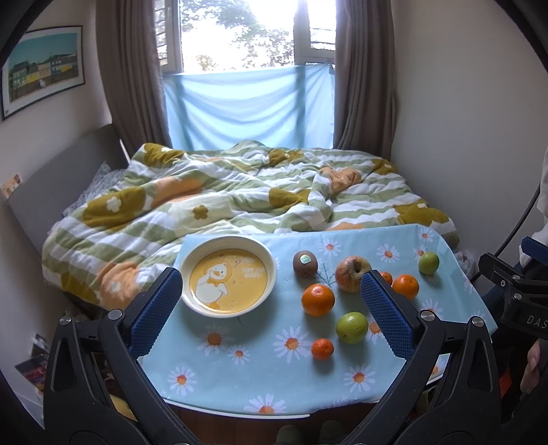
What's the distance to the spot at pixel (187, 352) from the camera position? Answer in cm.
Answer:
28.0
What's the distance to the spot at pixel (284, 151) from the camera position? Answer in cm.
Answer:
133.5
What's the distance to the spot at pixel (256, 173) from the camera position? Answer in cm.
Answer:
117.6
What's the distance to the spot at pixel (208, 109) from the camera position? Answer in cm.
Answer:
144.2
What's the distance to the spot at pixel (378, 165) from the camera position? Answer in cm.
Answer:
116.7
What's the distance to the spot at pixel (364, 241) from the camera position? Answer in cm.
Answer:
48.2
